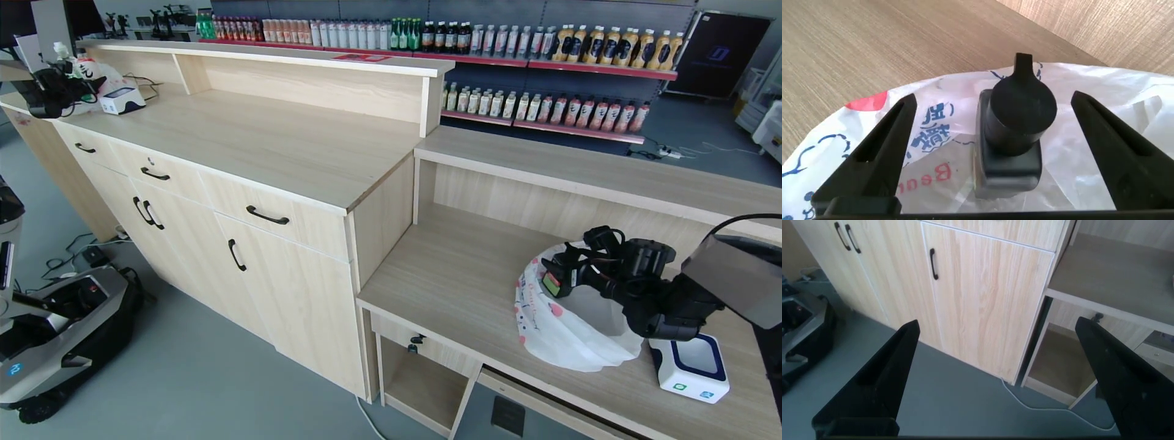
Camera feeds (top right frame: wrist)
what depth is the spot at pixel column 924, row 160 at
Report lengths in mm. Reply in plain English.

Seen from the camera, the spot at pixel column 924, row 160 lies at a depth of 205 mm.

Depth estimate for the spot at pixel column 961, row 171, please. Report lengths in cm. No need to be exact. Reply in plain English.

The distance from the camera to the spot at pixel column 961, row 171 is 20 cm.

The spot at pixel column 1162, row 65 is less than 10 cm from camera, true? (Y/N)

N

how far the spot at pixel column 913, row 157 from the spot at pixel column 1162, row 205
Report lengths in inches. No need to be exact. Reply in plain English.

The straight-line distance between the spot at pixel column 913, row 157 and the spot at pixel column 1162, row 205 is 7 in.

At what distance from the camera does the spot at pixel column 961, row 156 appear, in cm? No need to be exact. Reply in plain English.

From the lens, the spot at pixel column 961, row 156 is about 21 cm away.

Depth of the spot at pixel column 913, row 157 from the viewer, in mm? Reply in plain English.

The distance between the lens and the spot at pixel column 913, row 157 is 202 mm.

